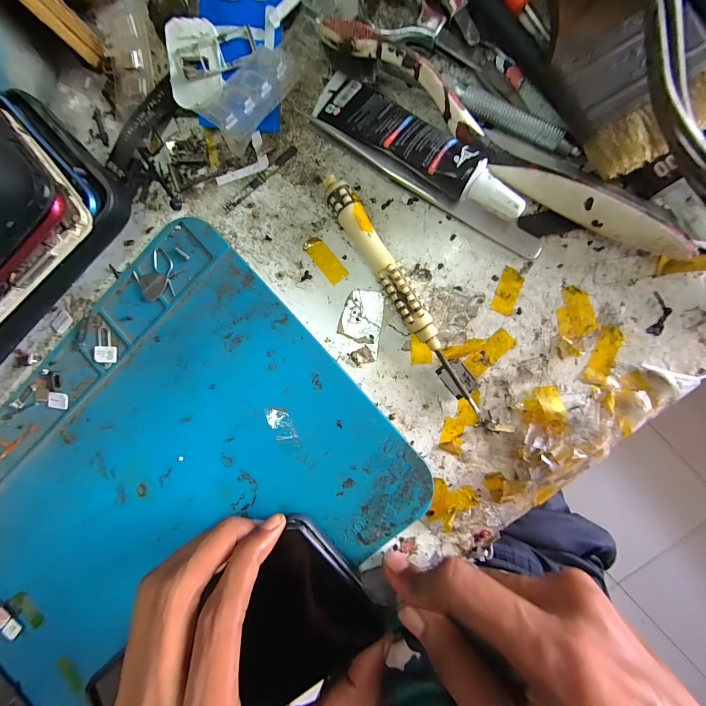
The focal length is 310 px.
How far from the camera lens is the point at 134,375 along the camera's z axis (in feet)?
0.56

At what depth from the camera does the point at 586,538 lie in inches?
14.20

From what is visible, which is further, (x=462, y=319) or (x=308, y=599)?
(x=308, y=599)

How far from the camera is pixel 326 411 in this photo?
15.7 centimetres

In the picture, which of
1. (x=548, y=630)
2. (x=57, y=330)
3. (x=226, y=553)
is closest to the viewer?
(x=548, y=630)

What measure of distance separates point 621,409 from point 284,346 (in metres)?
0.16

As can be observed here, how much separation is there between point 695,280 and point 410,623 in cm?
20.0

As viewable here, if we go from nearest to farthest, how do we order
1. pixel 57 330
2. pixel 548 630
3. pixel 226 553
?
pixel 548 630
pixel 226 553
pixel 57 330

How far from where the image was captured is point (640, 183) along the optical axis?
133mm

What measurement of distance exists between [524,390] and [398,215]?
104mm

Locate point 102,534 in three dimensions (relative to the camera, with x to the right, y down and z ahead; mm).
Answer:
(-148, 108, 181)

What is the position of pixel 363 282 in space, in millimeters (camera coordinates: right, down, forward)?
(5, -35, 153)

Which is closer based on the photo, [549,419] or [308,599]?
[549,419]

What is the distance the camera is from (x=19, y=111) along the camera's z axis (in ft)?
0.46

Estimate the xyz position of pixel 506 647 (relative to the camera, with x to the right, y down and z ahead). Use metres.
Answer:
(0.053, 0.102, 0.106)

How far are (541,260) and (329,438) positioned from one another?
0.13m

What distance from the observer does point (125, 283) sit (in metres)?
0.17

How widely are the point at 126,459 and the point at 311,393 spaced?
0.383 feet

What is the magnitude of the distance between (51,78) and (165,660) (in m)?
0.27

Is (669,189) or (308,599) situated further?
(308,599)

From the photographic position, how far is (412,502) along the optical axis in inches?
6.01

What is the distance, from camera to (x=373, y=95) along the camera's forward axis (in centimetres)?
14.0

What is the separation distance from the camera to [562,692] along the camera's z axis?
96mm
